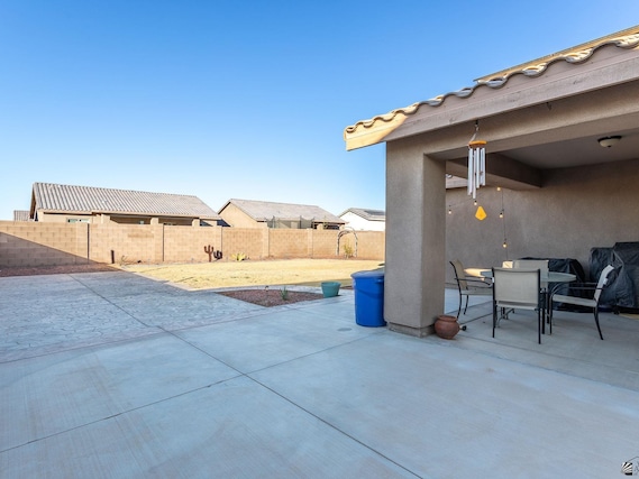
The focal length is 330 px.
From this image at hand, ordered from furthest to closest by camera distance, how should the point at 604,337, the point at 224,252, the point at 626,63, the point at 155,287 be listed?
1. the point at 224,252
2. the point at 155,287
3. the point at 604,337
4. the point at 626,63

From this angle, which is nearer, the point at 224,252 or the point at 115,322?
the point at 115,322

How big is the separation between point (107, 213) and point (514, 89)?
25.4m

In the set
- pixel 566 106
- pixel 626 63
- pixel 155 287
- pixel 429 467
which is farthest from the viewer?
pixel 155 287

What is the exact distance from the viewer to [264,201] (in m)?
39.9

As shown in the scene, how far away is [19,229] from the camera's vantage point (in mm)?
13915

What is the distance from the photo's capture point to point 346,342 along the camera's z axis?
4.59 metres

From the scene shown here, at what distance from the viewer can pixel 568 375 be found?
3550 millimetres

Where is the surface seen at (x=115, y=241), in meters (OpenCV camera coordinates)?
(-10.18, 0.12, 16.47)

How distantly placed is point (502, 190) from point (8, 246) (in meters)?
18.3

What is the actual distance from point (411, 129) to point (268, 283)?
7.88m

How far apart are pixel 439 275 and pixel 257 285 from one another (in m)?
6.67

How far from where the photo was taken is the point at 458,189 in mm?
9256

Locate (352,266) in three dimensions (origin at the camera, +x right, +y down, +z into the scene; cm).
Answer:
(180, 150, 1851)

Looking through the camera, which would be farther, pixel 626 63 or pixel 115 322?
pixel 115 322

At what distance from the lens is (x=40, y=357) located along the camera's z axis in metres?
4.01

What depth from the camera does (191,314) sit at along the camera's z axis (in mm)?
6372

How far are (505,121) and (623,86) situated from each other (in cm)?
107

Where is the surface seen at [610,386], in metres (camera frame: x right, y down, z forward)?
(2.81, 1.42, 3.27)

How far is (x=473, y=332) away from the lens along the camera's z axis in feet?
17.0

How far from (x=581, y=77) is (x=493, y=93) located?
814 millimetres

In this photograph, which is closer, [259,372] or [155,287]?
[259,372]

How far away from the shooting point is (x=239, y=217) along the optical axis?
36.1 meters
